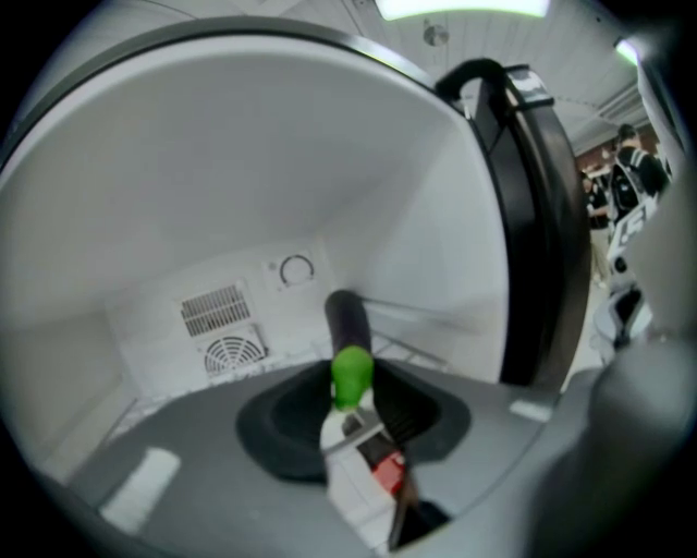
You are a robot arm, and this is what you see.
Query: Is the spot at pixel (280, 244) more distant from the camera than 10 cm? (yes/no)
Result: yes
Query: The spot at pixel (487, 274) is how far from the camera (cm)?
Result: ~7.0 cm
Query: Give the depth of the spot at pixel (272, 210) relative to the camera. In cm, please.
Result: ~11.2 cm
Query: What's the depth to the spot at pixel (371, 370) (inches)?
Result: ~3.8 in
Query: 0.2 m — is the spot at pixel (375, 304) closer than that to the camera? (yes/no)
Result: yes
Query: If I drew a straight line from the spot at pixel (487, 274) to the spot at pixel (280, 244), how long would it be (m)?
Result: ~0.215 m
